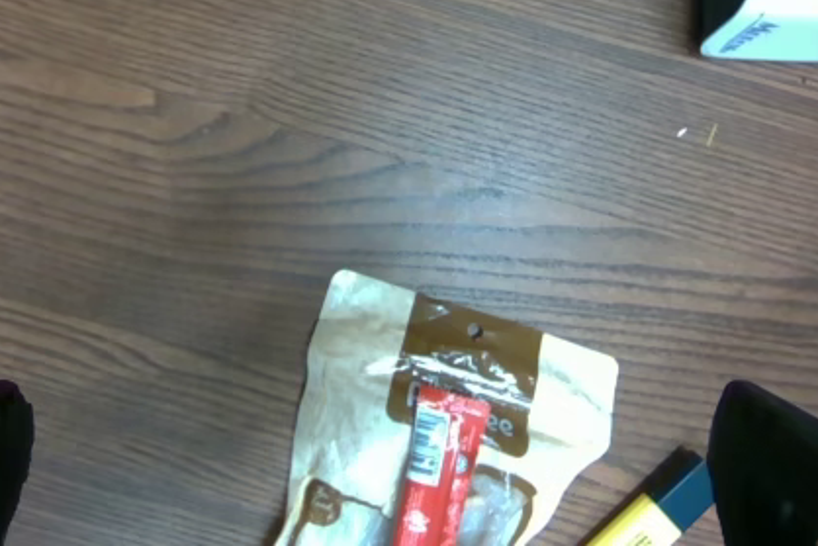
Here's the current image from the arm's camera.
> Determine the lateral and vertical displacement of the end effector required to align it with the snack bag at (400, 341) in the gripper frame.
1.9 centimetres to the right; 13.3 centimetres down.
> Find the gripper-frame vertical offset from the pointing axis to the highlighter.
20.5 centimetres down.
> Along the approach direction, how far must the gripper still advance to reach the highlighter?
Approximately 14.4 centimetres.
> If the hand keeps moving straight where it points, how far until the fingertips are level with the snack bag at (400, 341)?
Approximately 18.3 centimetres.
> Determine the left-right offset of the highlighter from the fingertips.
15.3 centimetres to the right.
